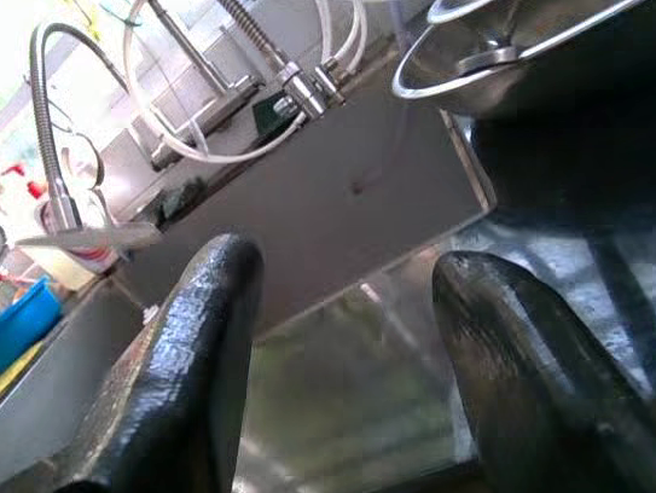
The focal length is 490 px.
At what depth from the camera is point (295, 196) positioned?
1.986 feet

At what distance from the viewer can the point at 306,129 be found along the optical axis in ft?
1.845

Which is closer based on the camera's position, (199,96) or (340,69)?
(340,69)

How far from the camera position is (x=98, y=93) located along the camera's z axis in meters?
0.686

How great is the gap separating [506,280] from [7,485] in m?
0.351

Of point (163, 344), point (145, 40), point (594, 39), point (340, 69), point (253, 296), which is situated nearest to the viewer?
point (163, 344)

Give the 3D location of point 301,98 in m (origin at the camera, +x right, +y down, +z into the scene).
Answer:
(-0.024, -0.130, 0.421)

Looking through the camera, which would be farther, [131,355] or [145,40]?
[145,40]

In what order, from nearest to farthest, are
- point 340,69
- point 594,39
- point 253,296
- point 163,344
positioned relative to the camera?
point 163,344
point 253,296
point 594,39
point 340,69

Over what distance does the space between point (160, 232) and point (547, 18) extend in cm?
54.7

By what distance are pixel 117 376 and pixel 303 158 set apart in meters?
0.536

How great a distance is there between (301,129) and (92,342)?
0.398 meters

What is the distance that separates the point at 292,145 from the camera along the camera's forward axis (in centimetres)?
57.3

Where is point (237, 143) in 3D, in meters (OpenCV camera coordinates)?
(-0.122, -0.137, 0.630)

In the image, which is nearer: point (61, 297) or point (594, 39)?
point (594, 39)

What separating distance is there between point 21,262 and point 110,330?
0.865ft

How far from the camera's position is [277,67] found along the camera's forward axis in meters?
0.419

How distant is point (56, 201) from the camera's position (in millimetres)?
402

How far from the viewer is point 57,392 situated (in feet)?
1.818

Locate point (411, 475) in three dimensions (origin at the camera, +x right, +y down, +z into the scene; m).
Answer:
(0.020, 0.056, 0.115)

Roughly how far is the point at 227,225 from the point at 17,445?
0.348 meters

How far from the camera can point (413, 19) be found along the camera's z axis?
491mm

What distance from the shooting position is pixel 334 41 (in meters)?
0.553
